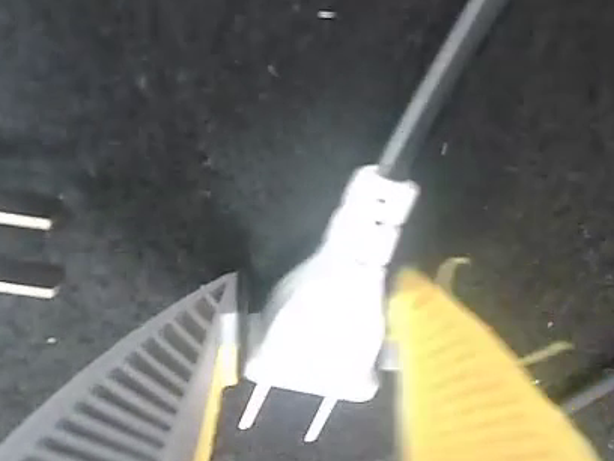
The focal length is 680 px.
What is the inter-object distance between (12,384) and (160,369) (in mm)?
47

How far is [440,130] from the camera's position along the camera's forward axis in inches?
4.24

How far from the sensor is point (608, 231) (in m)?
0.12

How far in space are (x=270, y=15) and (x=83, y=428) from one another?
2.37 inches

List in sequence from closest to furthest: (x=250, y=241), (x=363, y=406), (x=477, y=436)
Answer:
(x=477, y=436) < (x=250, y=241) < (x=363, y=406)

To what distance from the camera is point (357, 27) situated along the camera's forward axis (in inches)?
3.81

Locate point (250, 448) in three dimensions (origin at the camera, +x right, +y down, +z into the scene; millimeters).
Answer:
(-12, 44, 143)

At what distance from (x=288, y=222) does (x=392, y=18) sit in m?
0.04

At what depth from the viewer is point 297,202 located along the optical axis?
113 mm

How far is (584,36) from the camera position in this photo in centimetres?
10.1

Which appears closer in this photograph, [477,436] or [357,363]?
[477,436]

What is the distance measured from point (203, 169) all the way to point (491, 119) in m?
0.05

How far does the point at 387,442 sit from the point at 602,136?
0.08 meters

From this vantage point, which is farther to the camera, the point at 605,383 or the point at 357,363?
the point at 605,383

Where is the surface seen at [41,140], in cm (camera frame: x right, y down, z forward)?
(-4.0, -1.4, 10.4)

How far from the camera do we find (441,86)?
0.10 metres

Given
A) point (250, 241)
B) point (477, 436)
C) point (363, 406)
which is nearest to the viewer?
point (477, 436)

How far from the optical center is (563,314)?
13.2 centimetres

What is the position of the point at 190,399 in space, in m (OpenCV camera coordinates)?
(-0.016, 0.023, 0.096)

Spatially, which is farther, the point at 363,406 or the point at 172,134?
the point at 363,406

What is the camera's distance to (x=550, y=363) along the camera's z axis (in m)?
0.14

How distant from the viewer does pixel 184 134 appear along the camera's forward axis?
0.343ft

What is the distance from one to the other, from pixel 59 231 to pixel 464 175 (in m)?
0.07
